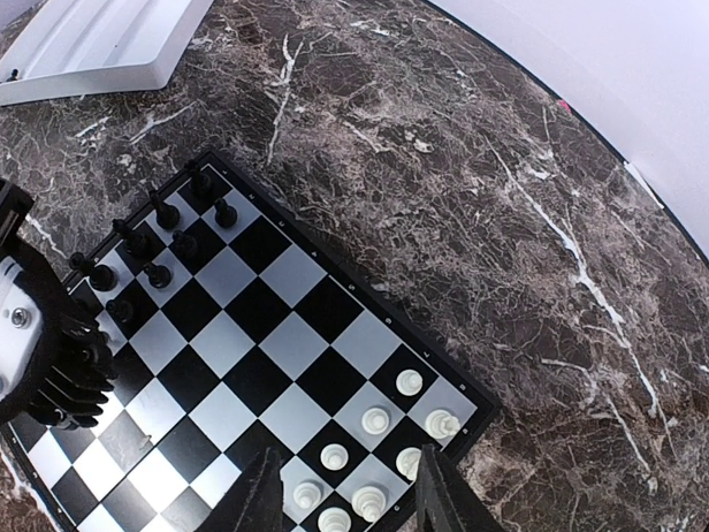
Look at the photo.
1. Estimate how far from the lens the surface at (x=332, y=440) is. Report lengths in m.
0.217m
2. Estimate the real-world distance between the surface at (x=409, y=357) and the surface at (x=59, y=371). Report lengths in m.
0.191m
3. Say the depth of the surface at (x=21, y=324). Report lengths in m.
0.094m
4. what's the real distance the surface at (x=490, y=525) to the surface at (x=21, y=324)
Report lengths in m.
0.140m
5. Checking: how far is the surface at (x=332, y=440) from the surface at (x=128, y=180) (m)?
0.260m
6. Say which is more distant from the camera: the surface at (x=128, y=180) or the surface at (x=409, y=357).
the surface at (x=128, y=180)
